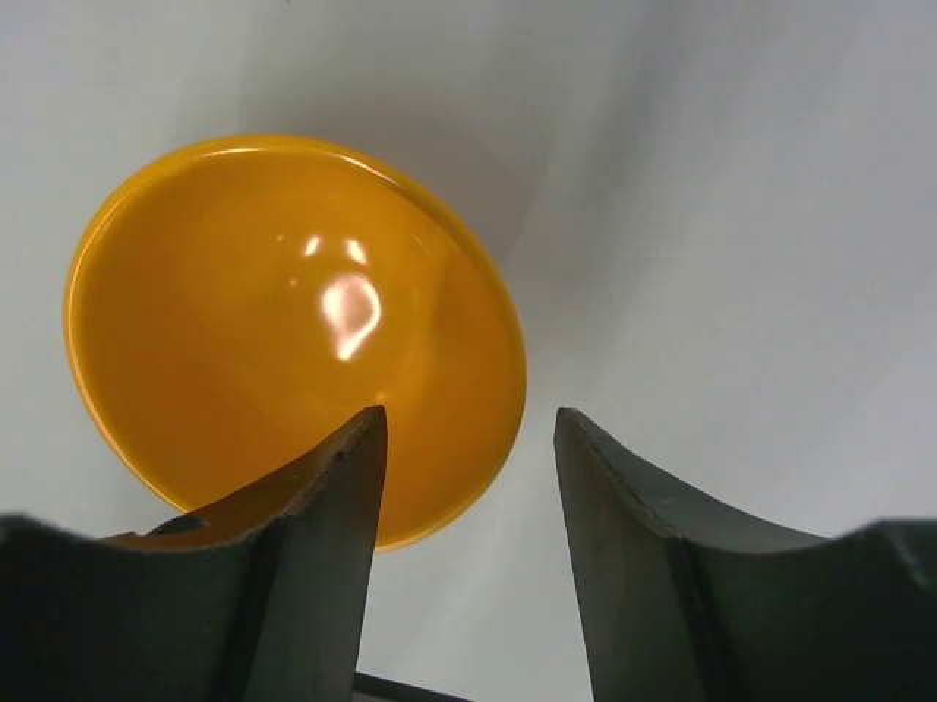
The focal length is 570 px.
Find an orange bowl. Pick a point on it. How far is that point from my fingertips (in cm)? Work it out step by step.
Where the fingertips would meet: pixel (470, 420), depth ≈ 14.9 cm
Orange bowl: pixel (280, 323), depth ≈ 18.5 cm
Ahead = object depth - fingertip depth = 18.5 - 14.9 = 3.6 cm
Right of the fingertips ≈ -6.2 cm
Down from the fingertips ≈ -2.7 cm
Total distance = √(ahead² + right² + down²) = √(3.6² + (-6.2)² + (-2.7)²) = 7.7 cm
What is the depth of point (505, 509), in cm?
22.6
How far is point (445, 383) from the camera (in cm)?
18.1
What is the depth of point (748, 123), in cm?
16.8
